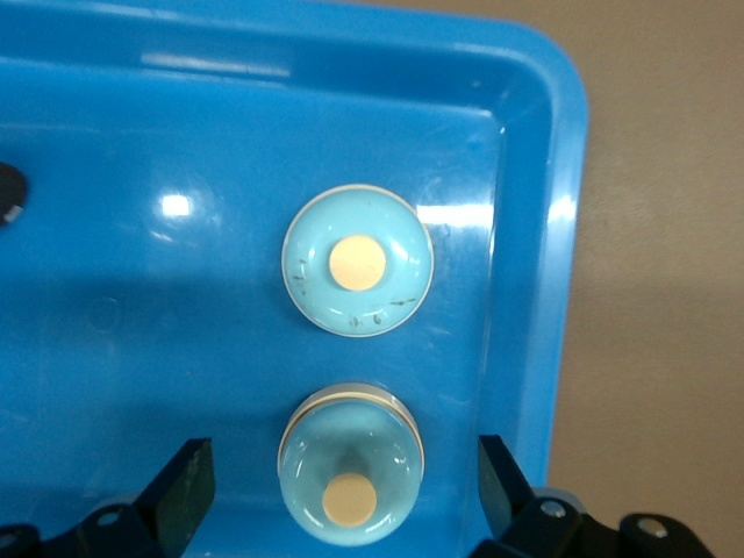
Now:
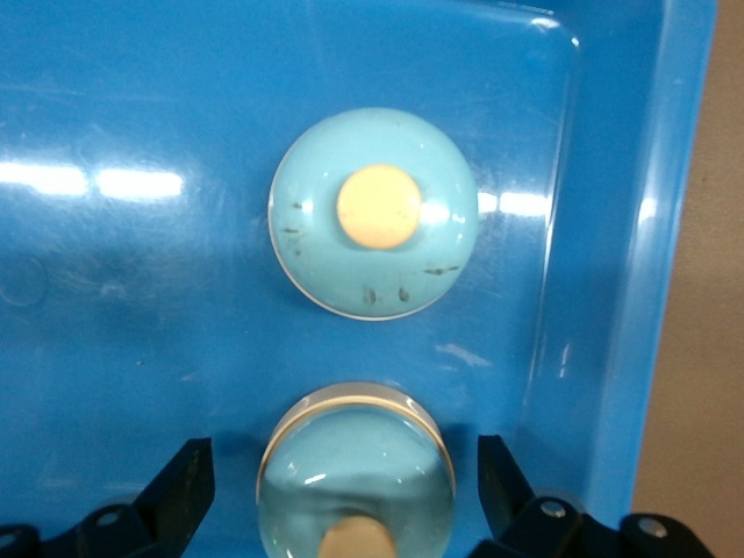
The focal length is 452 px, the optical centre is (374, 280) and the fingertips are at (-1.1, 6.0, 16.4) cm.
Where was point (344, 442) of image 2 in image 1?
[340, 425]
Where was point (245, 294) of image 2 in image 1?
[267, 318]
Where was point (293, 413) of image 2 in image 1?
[303, 406]
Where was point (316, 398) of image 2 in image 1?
[320, 394]
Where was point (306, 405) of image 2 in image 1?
[312, 400]
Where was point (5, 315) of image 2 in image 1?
[89, 338]
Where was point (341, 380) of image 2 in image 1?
[338, 381]
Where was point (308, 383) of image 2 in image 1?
[315, 383]
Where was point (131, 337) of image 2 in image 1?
[182, 353]
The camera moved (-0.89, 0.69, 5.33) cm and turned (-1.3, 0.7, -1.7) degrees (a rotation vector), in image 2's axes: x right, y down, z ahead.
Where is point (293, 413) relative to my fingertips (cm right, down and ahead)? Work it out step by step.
Match in image 1: (303, 406)
Lens distortion: small
Without the rotation = (303, 406) rotated by (1.3, -0.7, 1.7) degrees = (294, 393)
Parallax in y = 393 - 413 = -20 px
Pixels from centre = 393 - 280 = 113 px
Depth = (focal length * move down - pixels from centre * move ahead) / parallax = (452 * 0.69 - 113 * 5.33) / (-20) = (311.88 - 602.29) / (-20) = -290.41 / (-20) = 14.5 cm
Right of the camera = (x - centre x) * depth / focal length = (293 - 374) * 14.5 / 452 = -2.6 cm
Down from the camera = (y - centre y) * depth / focal length = (413 - 280) * 14.5 / 452 = 4.3 cm
From the fingertips = (right, down, depth) - fingertips = (-2.6, 4.3, 14.5) - (-1.1, 6.0, 16.4) = (-1.5, -1.7, -1.9) cm
Between the fingers? no
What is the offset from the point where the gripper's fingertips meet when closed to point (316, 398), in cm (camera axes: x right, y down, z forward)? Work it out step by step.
Match in image 1: (320, 394)
Lens distortion: small
Without the rotation = (320, 394) rotated by (1.3, -0.7, 1.7) degrees = (312, 382)
Parallax in y = 382 - 398 = -16 px
Pixels from centre = 382 - 280 = 102 px
Depth = (focal length * move down - pixels from centre * move ahead) / parallax = (452 * 0.69 - 102 * 5.33) / (-16) = (311.88 - 543.66) / (-16) = -231.78 / (-16) = 14.5 cm
Right of the camera = (x - centre x) * depth / focal length = (316 - 374) * 14.5 / 452 = -1.9 cm
Down from the camera = (y - centre y) * depth / focal length = (398 - 280) * 14.5 / 452 = 3.8 cm
From the fingertips = (right, down, depth) - fingertips = (-1.9, 3.8, 14.5) - (-1.1, 6.0, 16.4) = (-0.8, -2.2, -1.9) cm
Between the fingers? no
